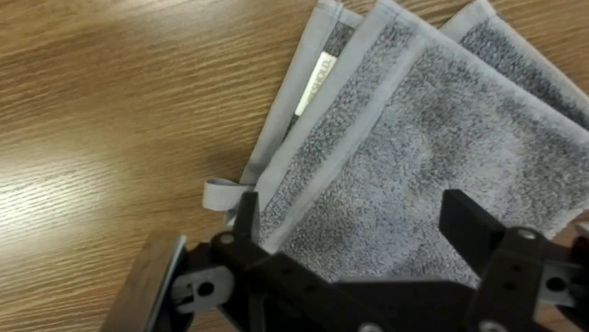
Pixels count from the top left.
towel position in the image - 391,152
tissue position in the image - Can't see any tissue
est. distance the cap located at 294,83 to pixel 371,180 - No cap in this image
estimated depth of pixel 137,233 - 25.4 cm
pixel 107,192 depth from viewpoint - 24.6 cm
